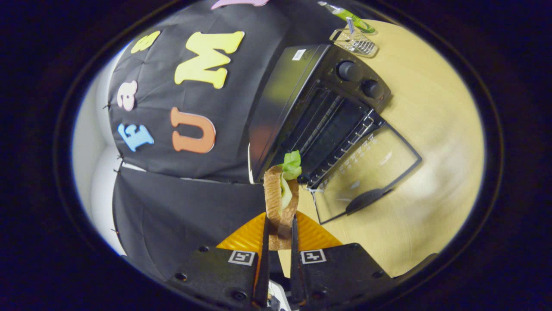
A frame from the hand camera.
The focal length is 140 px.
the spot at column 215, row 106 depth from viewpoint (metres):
0.582
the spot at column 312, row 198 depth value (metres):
0.419
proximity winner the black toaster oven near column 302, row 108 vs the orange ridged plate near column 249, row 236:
orange ridged plate
